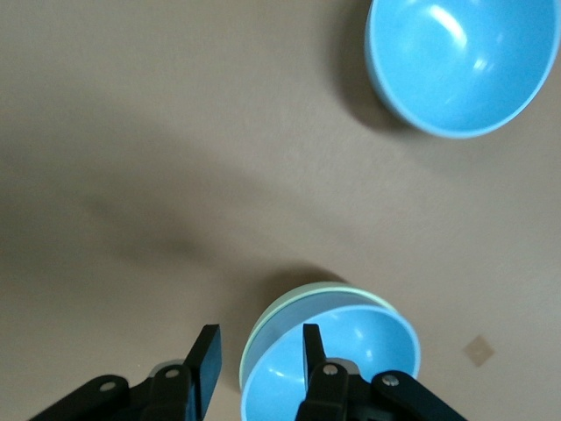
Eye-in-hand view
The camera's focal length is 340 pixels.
Along the tool's pointing axis, how far past the tip is the bowl at (454, 66), in cm? Answer in a sentence.
Along the gripper's pointing direction, the bowl at (454, 66) lies ahead of the fingertips by 11.8 centimetres.

Find the left/right offset of the bowl at (454, 66) relative to the tips of the gripper. (Unit: cm) Answer in a sentence.
The left-right offset of the bowl at (454, 66) with respect to the end effector is 14.6 centimetres right.

How far above or below the gripper's pointing line is the bowl at (454, 66) in the wrist camera image, in cm? Answer in a sentence.
Measured in the wrist cam image, the bowl at (454, 66)'s vertical distance from the end effector's aim line is 17.0 centimetres up.

